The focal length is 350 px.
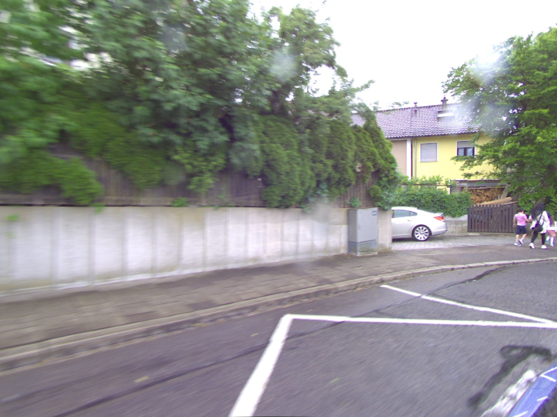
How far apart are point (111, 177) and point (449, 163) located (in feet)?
83.8

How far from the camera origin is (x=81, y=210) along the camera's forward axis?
206 inches

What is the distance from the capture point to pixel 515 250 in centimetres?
1117

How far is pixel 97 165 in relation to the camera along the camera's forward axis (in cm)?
540

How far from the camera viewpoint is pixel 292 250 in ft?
26.7

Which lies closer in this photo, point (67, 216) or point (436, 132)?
point (67, 216)

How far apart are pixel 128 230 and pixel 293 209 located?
12.2ft

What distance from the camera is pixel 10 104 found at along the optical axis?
14.1 ft

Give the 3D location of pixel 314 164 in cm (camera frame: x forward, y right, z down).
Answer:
(793, 82, -98)

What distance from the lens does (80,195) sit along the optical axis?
16.7ft

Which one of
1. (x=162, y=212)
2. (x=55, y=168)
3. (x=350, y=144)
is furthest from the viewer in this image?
(x=350, y=144)

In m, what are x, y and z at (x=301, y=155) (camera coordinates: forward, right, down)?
(7.72, 0.52, -1.14)

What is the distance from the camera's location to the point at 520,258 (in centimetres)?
1001

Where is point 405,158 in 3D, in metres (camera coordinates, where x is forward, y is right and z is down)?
(26.91, 9.84, -3.76)

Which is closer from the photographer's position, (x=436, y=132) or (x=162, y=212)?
(x=162, y=212)

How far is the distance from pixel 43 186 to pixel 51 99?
3.92ft

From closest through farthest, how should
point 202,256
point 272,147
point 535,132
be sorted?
point 202,256 < point 272,147 < point 535,132

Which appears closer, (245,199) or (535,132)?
(245,199)

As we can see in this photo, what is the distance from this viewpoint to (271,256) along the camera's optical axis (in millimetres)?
7742

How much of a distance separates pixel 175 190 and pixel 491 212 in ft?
48.6

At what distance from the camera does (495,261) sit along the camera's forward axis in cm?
940

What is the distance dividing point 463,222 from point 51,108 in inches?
632

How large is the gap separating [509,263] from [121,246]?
962 centimetres
